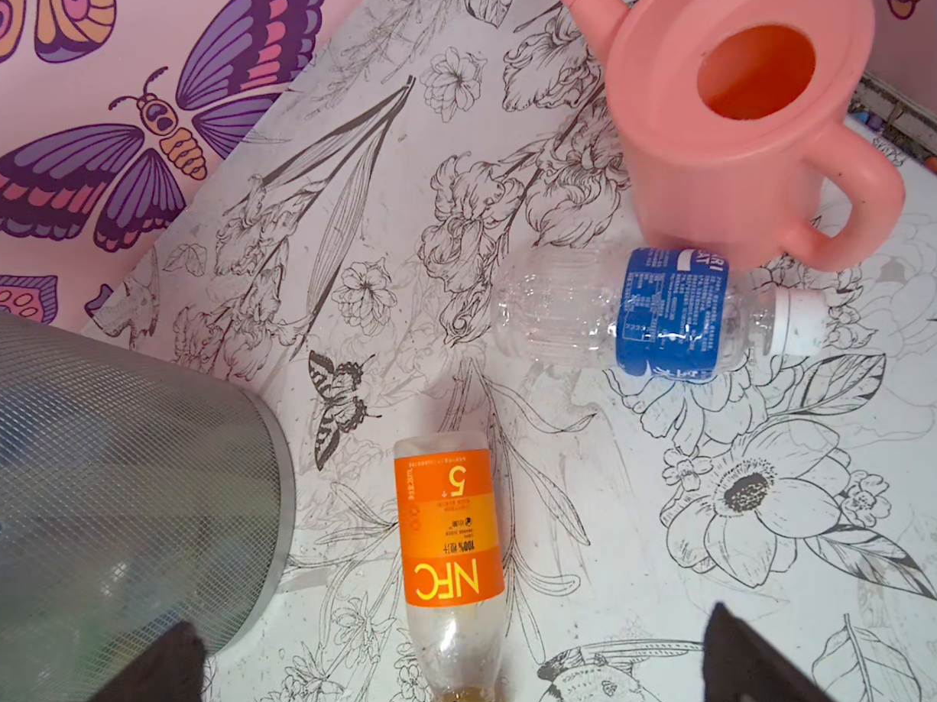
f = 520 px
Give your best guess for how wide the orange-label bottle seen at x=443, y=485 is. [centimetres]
5.5 centimetres
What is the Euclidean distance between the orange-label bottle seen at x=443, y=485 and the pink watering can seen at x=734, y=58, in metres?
0.230 metres
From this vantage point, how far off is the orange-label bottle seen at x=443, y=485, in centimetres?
28.7 centimetres
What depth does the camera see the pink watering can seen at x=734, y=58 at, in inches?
8.4 inches
